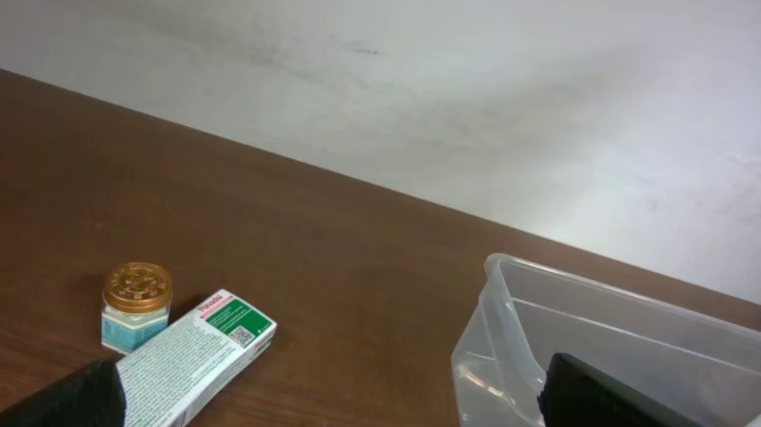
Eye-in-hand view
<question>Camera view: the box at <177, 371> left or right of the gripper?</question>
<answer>left</answer>
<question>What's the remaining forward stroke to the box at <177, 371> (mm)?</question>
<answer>115 mm</answer>
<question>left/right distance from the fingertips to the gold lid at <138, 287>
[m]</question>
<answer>0.12 m to the left</answer>
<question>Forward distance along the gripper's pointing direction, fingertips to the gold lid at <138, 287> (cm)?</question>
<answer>15 cm</answer>
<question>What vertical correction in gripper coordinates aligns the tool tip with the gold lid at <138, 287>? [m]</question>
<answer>0.08 m down</answer>
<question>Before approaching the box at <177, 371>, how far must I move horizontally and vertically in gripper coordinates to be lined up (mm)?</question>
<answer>91 mm to the left, then 112 mm down</answer>
